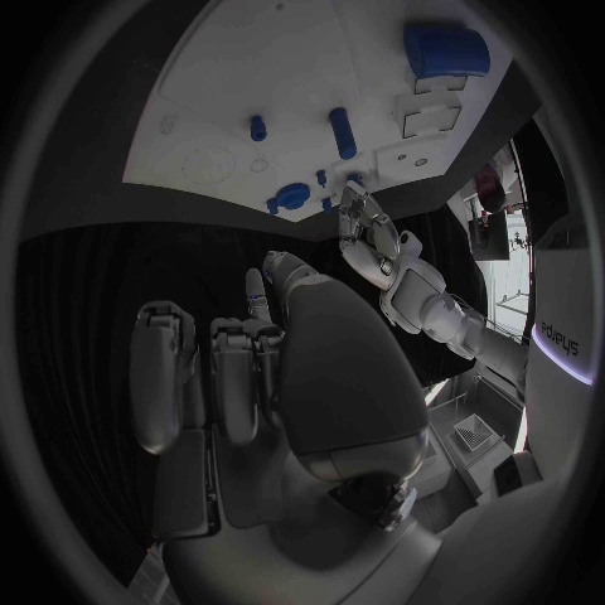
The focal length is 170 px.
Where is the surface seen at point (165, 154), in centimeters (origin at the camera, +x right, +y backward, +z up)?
(-13.1, -11.3, 11.8)

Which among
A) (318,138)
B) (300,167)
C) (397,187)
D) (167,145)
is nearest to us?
(167,145)

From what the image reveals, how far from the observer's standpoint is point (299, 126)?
0.127 meters

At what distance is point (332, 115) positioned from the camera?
0.114 metres

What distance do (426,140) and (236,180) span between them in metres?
0.275

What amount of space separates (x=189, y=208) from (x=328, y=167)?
230 millimetres

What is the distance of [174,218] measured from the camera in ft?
0.785

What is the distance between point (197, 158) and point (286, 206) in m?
0.177

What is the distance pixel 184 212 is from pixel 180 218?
0.073 feet

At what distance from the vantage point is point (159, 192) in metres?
0.160

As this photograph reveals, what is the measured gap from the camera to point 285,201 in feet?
0.918

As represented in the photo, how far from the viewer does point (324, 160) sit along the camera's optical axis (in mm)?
208

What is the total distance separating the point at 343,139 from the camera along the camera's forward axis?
4.56 inches

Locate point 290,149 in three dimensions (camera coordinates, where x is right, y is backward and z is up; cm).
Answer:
(-0.8, -15.6, 13.4)

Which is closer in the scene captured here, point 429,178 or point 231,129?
point 231,129

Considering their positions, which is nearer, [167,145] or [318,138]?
[167,145]

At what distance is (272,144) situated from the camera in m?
0.142
